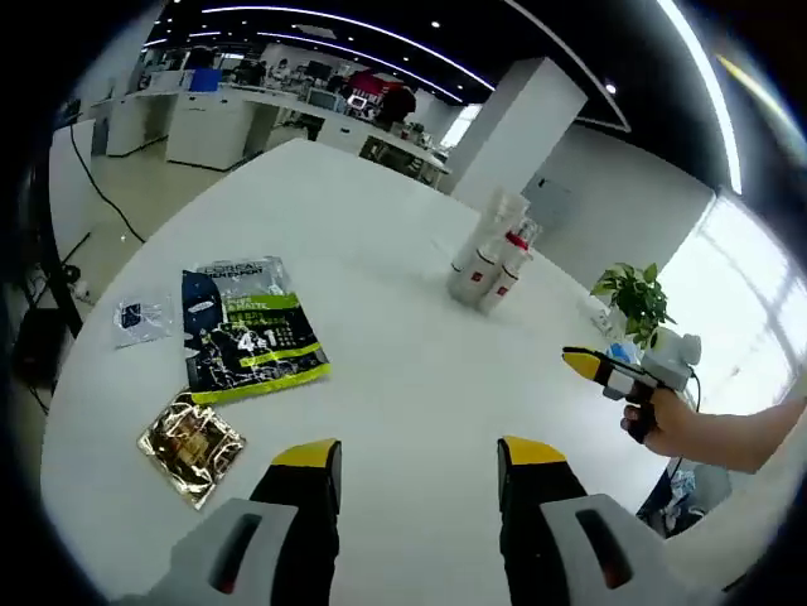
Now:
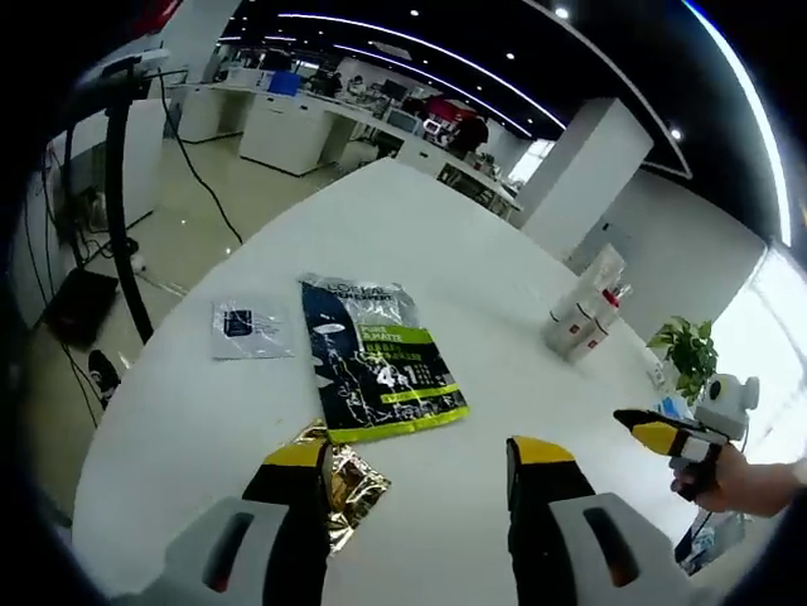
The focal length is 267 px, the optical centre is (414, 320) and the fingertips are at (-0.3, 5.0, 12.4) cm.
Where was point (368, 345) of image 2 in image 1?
[231, 316]
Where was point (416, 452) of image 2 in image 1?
[278, 411]
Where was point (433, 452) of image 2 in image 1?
[296, 410]
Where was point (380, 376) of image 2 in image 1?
[241, 343]
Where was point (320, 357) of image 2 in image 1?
[191, 333]
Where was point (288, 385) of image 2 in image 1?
[165, 360]
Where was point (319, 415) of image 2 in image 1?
[187, 382]
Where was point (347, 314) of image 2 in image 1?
[217, 292]
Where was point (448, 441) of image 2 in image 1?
[312, 399]
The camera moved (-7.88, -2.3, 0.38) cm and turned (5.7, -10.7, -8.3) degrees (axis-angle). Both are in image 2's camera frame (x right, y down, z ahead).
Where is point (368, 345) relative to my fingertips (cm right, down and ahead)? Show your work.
In image 1: (231, 316)
Lens distortion: too large to triangulate
Estimated depth ≈ 21.1 cm
Right of the camera = (x - centre x) * depth / focal length = (368 - 414) * 21.1 / 267 = -3.6 cm
Down from the camera = (y - centre y) * depth / focal length = (345 - 320) * 21.1 / 267 = 2.0 cm
Offset = (right, down, depth) - fingertips = (-3.6, 2.0, 21.1) - (-0.3, 5.0, 12.4) = (-3.3, -3.0, 8.7) cm
Between the fingers? no
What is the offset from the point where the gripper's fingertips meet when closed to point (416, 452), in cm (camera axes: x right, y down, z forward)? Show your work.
In image 1: (278, 411)
Lens distortion: too large to triangulate
Estimated depth ≈ 16.7 cm
Right of the camera ≈ 0.1 cm
Down from the camera ≈ 9.0 cm
Offset = (right, down, depth) - fingertips = (0.1, 9.0, 16.7) - (-0.3, 5.0, 12.4) = (0.4, 4.0, 4.3) cm
Between the fingers? no
